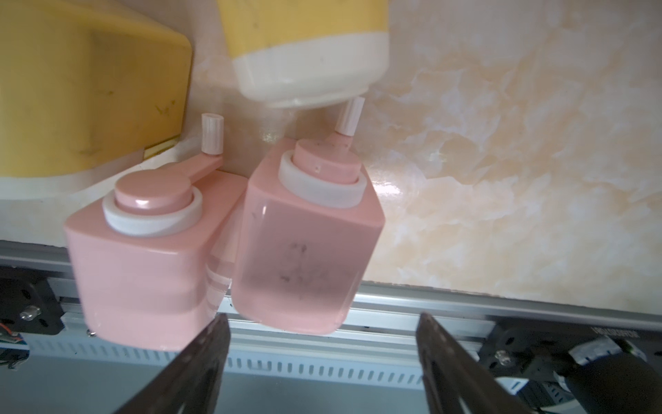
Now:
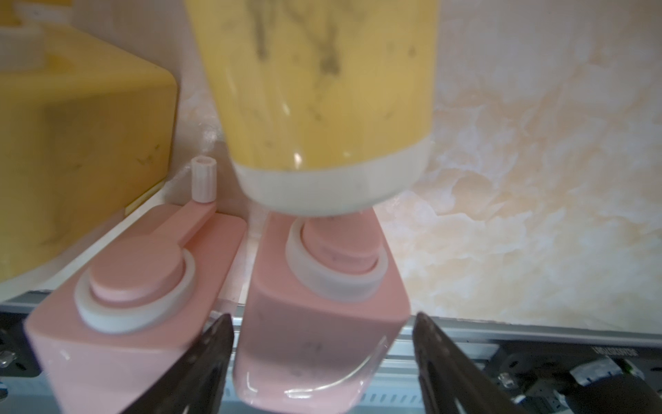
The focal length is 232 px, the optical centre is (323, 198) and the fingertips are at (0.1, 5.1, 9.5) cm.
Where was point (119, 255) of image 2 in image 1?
[139, 177]
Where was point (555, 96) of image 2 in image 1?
[531, 60]
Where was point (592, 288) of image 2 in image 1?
[585, 261]
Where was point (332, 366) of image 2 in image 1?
[317, 271]
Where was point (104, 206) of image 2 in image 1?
[128, 139]
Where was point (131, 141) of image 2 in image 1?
[152, 88]
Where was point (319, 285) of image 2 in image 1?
[306, 191]
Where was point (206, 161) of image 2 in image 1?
[215, 116]
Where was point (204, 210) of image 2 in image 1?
[212, 161]
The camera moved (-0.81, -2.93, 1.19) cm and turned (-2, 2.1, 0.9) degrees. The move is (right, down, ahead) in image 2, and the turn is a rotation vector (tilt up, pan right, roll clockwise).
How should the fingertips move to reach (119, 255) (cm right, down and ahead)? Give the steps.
Same point in image 1: (139, 177)
Lens distortion: small
Without the rotation = (139, 177) rotated by (2, -2.1, -0.9) degrees = (124, 171)
Parallax in y = 171 - 255 = -84 px
Pixels from centre = 171 - 198 = -27 px
Depth = (focal length * move down - pixels from centre * move ahead) / parallax = (232 * (-2.93) - (-27) * 1.19) / (-84) = (-679.76 - (-32.13)) / (-84) = -647.63 / (-84) = 7.7 cm
Right of the camera = (x - centre x) * depth / focal length = (119 - 323) * 7.7 / 232 = -6.8 cm
Down from the camera = (y - centre y) * depth / focal length = (255 - 198) * 7.7 / 232 = 1.9 cm
Offset = (right, down, depth) - fingertips = (-6.8, 1.9, 7.7) - (0.1, 5.1, 9.5) = (-6.9, -3.2, -1.8) cm
Would closing now pinch that exact spot? no
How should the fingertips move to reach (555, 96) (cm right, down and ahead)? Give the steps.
Same point in image 1: (531, 60)
Lens distortion: small
Without the rotation = (531, 60) rotated by (2, -2.1, -0.9) degrees = (518, 50)
Parallax in y = 50 - 96 = -46 px
Pixels from centre = 50 - 198 = -148 px
Depth = (focal length * move down - pixels from centre * move ahead) / parallax = (232 * (-2.93) - (-148) * 1.19) / (-46) = (-679.76 - (-176.12)) / (-46) = -503.64 / (-46) = 10.9 cm
Right of the camera ≈ 11.0 cm
Down from the camera ≈ -4.5 cm
Offset = (right, down, depth) - fingertips = (11.0, -4.5, 10.9) - (0.1, 5.1, 9.5) = (10.9, -9.6, 1.4) cm
Would closing now pinch that exact spot? no
